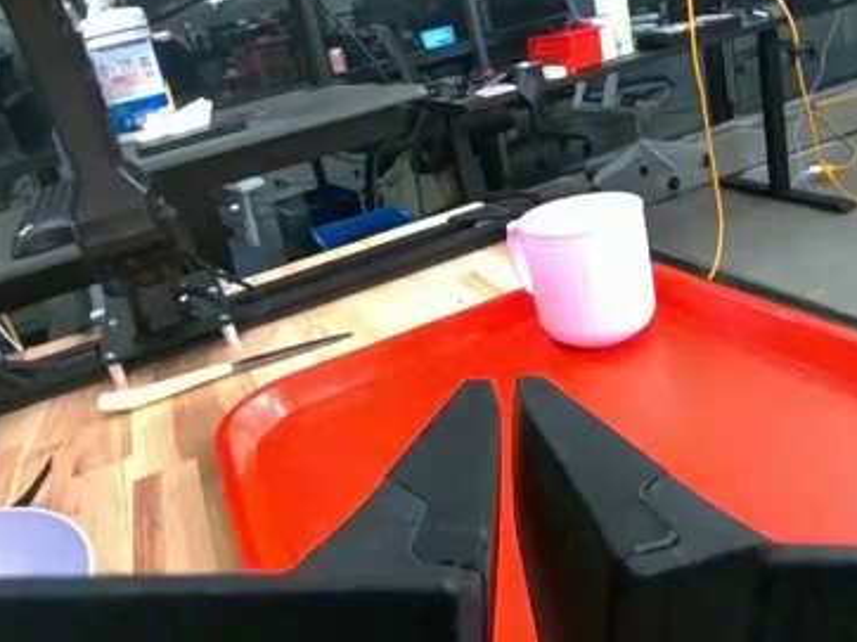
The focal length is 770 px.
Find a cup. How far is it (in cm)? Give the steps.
Pixel: (578, 242)
Edges: (520, 281), (649, 263)
Size in pixels = sqrt((649 - 520)^2 + (281 - 263)^2) = 130 px
Real size ≈ 9.0 cm
Depth = focal length * real size / size in pixels = 770 * 9.0 / 130 = 53.3 cm
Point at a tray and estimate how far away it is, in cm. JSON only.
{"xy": [851, 441], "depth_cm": 38.3}
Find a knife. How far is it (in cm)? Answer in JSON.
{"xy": [119, 401], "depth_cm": 65.3}
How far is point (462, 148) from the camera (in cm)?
312.9
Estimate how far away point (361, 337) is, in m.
0.681
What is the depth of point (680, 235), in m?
3.396
